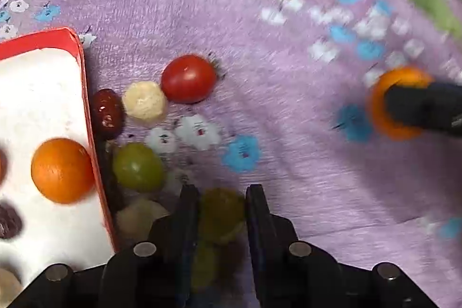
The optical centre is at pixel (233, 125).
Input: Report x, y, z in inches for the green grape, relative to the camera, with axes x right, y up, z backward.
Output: (0.0, -1.7, -4.8)
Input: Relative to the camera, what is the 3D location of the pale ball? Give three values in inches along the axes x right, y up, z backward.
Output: (-1.7, 0.4, -6.5)
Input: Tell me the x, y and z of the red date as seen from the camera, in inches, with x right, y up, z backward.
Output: (-2.6, 0.1, -6.4)
